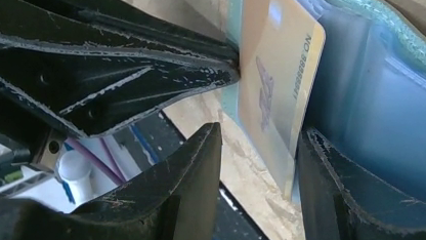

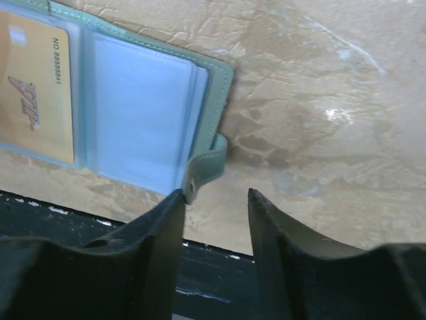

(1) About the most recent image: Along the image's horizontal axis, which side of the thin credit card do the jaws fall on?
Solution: right
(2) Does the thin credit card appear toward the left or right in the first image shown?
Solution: right
